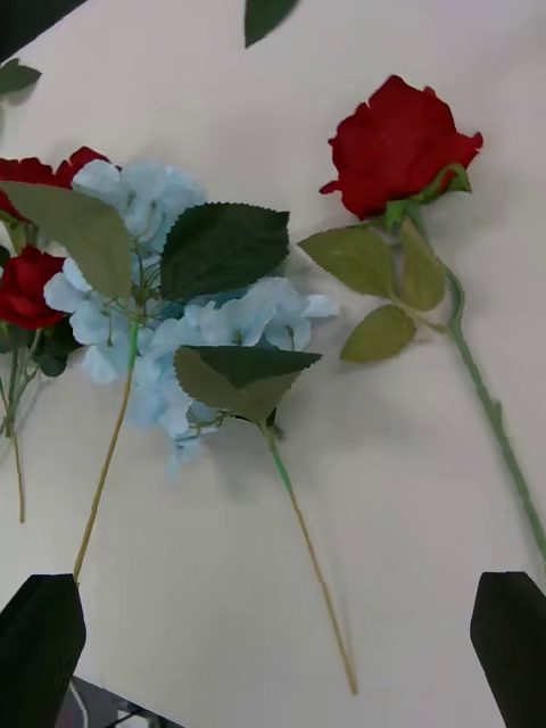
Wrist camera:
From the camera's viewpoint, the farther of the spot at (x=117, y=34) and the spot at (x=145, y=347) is the spot at (x=117, y=34).
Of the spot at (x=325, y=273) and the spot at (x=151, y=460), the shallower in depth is the spot at (x=325, y=273).
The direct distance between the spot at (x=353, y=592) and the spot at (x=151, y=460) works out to 20.6 centimetres.
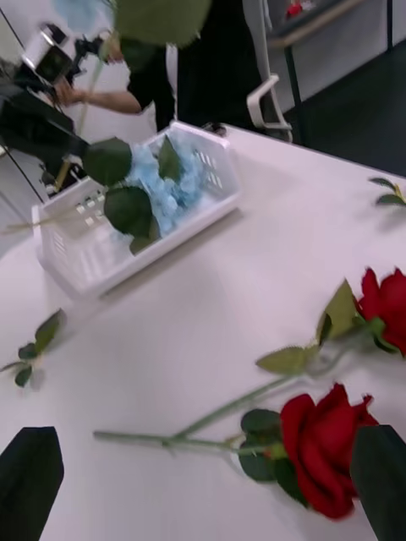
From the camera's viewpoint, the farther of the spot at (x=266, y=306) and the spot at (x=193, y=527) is the spot at (x=266, y=306).
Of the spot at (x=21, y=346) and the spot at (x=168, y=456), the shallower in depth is the spot at (x=168, y=456).
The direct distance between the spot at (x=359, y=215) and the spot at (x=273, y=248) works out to 13.2 centimetres.
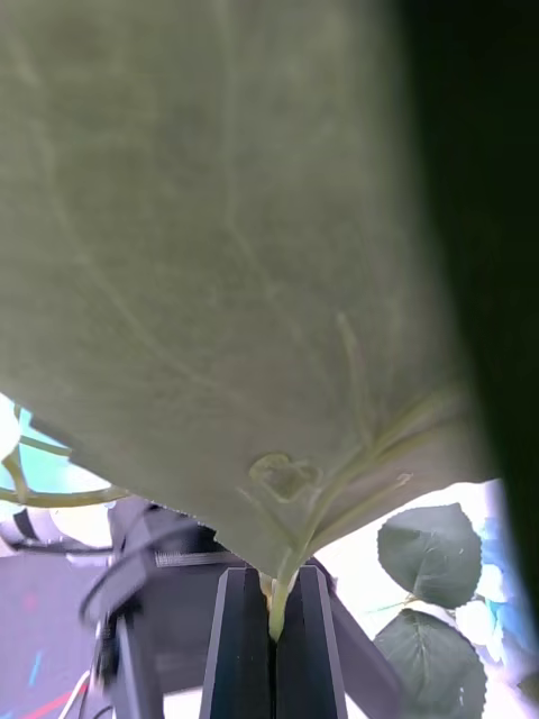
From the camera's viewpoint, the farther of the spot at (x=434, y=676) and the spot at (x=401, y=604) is the spot at (x=401, y=604).
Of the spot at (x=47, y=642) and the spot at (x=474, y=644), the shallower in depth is the spot at (x=474, y=644).
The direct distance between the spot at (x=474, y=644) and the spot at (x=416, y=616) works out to 5.6 centimetres.
